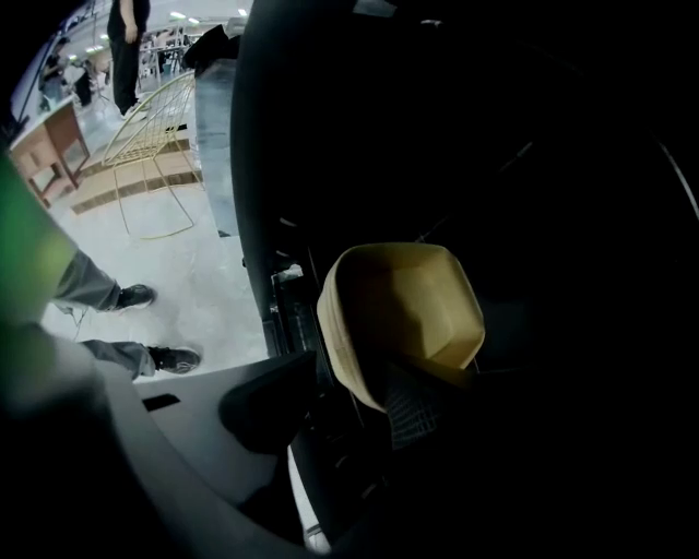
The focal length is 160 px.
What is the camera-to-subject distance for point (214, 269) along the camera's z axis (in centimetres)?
67.3

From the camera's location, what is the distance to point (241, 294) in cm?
69.1

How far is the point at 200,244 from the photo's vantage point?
67.8 cm

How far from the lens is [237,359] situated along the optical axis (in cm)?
57.9

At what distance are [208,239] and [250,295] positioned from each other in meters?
0.399

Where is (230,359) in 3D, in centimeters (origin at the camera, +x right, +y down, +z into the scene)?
(-50.6, 35.4, 56.7)

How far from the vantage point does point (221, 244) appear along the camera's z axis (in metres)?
0.729

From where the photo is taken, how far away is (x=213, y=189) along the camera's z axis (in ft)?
1.633

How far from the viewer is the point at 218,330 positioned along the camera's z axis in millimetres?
590

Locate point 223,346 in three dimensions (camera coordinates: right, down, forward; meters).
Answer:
(-0.543, 0.301, 0.573)

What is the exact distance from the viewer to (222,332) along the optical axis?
0.593 m

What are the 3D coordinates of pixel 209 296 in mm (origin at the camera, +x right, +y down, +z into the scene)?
(-647, 92, 620)

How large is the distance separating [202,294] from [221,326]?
18.1cm

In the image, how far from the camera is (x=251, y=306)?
690 millimetres
